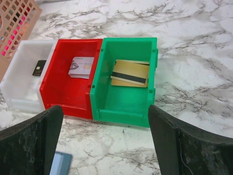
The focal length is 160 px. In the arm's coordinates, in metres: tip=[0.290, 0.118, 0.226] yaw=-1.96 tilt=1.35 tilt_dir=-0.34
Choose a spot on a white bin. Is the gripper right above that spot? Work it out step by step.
White bin: pixel (22, 91)
Where the gripper would land: (132, 142)
Gap right in the picture ≈ -0.293 m
Gap up in the picture ≈ 0.142 m
Picture right, in the arm's axes = (cos(yaw), sin(yaw)) = (cos(-1.96), sin(-1.96)) = (-0.379, -0.925)
Picture up, in the arm's axes = (-sin(yaw), cos(yaw)) = (0.925, -0.379)
Move = gap right × picture right + gap up × picture up = -0.293 × (-0.379, -0.925) + 0.142 × (0.925, -0.379) = (0.242, 0.217) m
New position = tip + move = (0.290, 0.118) + (0.242, 0.217) = (0.532, 0.335) m
Distance to move = √(0.242² + 0.217²) = 0.325 m
Lined up (within 0.02 m)? 0.325 ≥ 0.02, so no
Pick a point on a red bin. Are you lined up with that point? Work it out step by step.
Red bin: pixel (64, 94)
Where the gripper would land: (132, 142)
Gap right in the picture ≈ -0.167 m
Gap up in the picture ≈ 0.124 m
Picture right, in the arm's axes = (cos(yaw), sin(yaw)) = (cos(-1.96), sin(-1.96)) = (-0.379, -0.925)
Picture up, in the arm's axes = (-sin(yaw), cos(yaw)) = (0.925, -0.379)
Move = gap right × picture right + gap up × picture up = -0.167 × (-0.379, -0.925) + 0.124 × (0.925, -0.379) = (0.178, 0.107) m
New position = tip + move = (0.290, 0.118) + (0.178, 0.107) = (0.468, 0.225) m
Distance to move = √(0.178² + 0.107²) = 0.208 m
Lined up (within 0.02 m)? 0.208 ≥ 0.02, so no
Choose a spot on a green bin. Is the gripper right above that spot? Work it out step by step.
Green bin: pixel (122, 102)
Where the gripper would land: (132, 142)
Gap right in the picture ≈ -0.015 m
Gap up in the picture ≈ 0.088 m
Picture right, in the arm's axes = (cos(yaw), sin(yaw)) = (cos(-1.96), sin(-1.96)) = (-0.379, -0.925)
Picture up, in the arm's axes = (-sin(yaw), cos(yaw)) = (0.925, -0.379)
Move = gap right × picture right + gap up × picture up = -0.015 × (-0.379, -0.925) + 0.088 × (0.925, -0.379) = (0.087, -0.019) m
New position = tip + move = (0.290, 0.118) + (0.087, -0.019) = (0.377, 0.099) m
Distance to move = √(0.087² + (-0.019)²) = 0.089 m
Lined up (within 0.02 m)? 0.089 ≥ 0.02, so no
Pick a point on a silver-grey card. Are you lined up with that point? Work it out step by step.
Silver-grey card: pixel (80, 67)
Where the gripper would land: (132, 142)
Gap right in the picture ≈ -0.120 m
Gap up in the picture ≈ 0.192 m
Picture right, in the arm's axes = (cos(yaw), sin(yaw)) = (cos(-1.96), sin(-1.96)) = (-0.379, -0.925)
Picture up, in the arm's axes = (-sin(yaw), cos(yaw)) = (0.925, -0.379)
Move = gap right × picture right + gap up × picture up = -0.120 × (-0.379, -0.925) + 0.192 × (0.925, -0.379) = (0.223, 0.038) m
New position = tip + move = (0.290, 0.118) + (0.223, 0.038) = (0.513, 0.156) m
Distance to move = √(0.223² + 0.038²) = 0.226 m
Lined up (within 0.02 m)? 0.226 ≥ 0.02, so no
